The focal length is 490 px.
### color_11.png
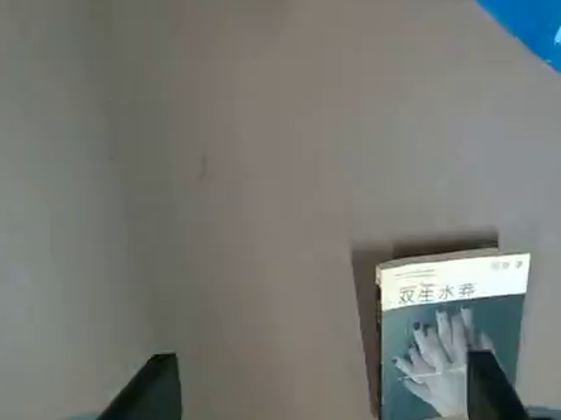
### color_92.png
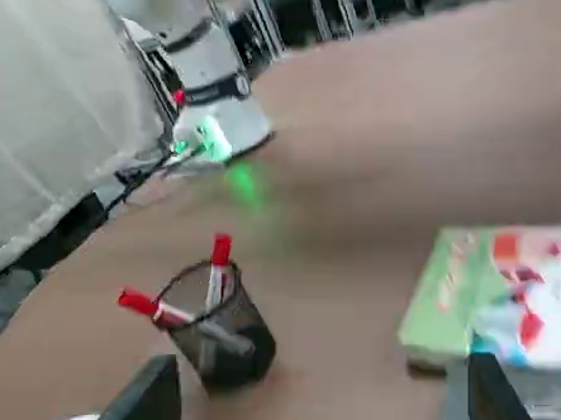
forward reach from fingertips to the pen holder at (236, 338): 28.5 centimeters
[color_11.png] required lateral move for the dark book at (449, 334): right
